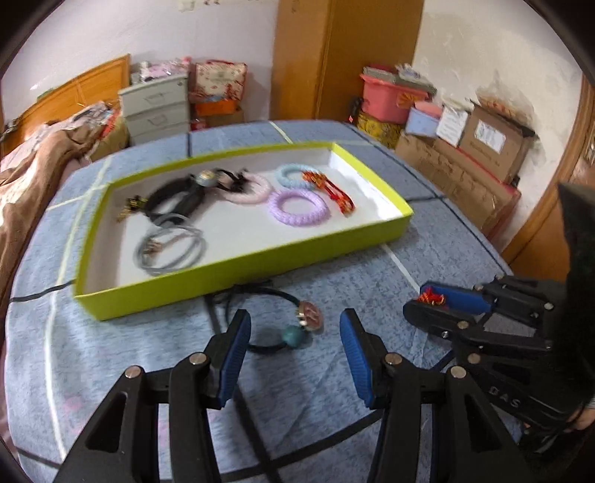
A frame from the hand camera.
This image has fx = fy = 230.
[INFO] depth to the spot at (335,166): 10.9in
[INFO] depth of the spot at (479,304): 4.6in
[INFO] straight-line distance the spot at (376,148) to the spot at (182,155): 12.9in
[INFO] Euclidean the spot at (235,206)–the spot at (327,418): 7.4in
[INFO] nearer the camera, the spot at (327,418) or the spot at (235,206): the spot at (327,418)
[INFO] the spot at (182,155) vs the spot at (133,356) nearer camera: the spot at (133,356)
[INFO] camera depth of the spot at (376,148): 14.3in
